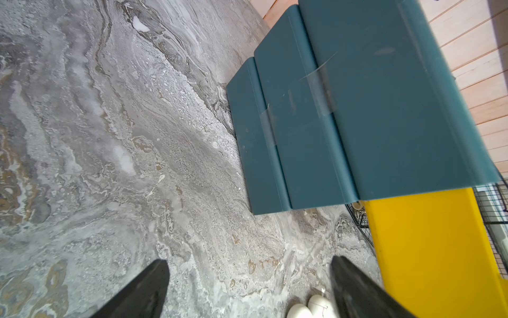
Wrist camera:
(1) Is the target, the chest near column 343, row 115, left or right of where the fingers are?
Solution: right
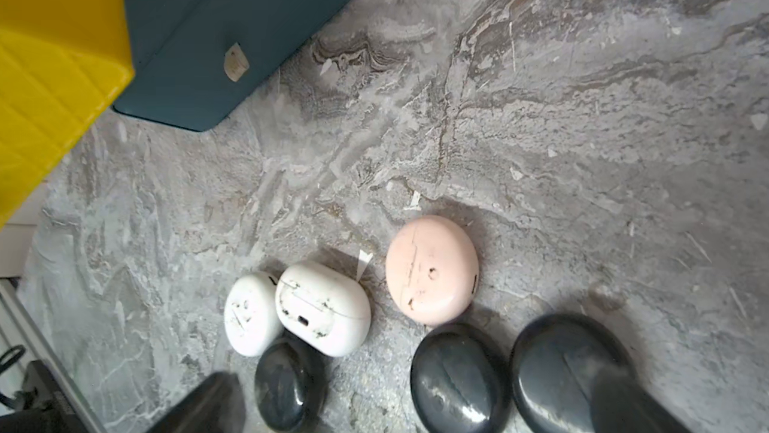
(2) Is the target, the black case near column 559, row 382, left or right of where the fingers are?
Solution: right
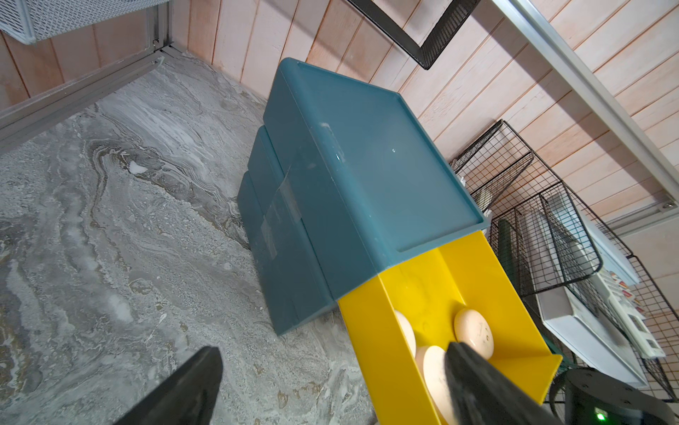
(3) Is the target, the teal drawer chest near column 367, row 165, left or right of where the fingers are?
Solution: right
